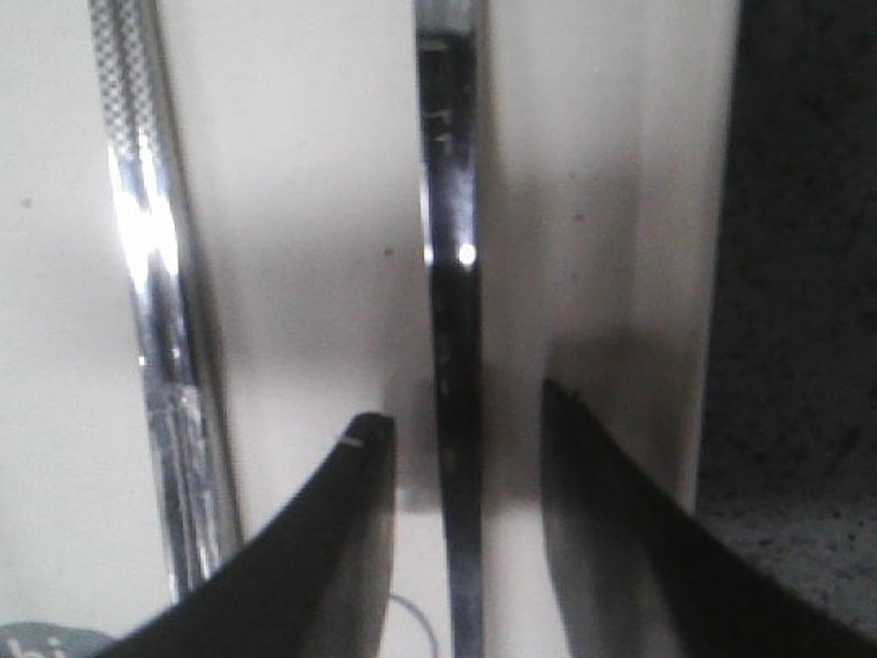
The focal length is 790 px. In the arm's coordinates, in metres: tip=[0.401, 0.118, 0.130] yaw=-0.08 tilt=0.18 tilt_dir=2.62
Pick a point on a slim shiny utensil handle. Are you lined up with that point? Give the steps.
Slim shiny utensil handle: pixel (193, 479)
Where the gripper would land: (489, 433)
Gap right in the picture ≈ -0.050 m
Gap up in the picture ≈ -0.010 m
Picture right, in the arm's axes = (cos(yaw), sin(yaw)) = (cos(-0.08), sin(-0.08)) = (0.997, -0.080)
Picture up, in the arm's axes = (-sin(yaw), cos(yaw)) = (0.080, 0.997)
Move = gap right × picture right + gap up × picture up = -0.050 × (0.997, -0.080) + (-0.010) × (0.080, 0.997) = (-0.051, -0.006) m
Goal = tip + move = (0.401, 0.118) + (-0.051, -0.006) = (0.350, 0.112) m
Distance to move = √((-0.051)² + (-0.006)²) = 0.051 m
Lined up (within 0.02 m)? 0.051 ≥ 0.02, so no
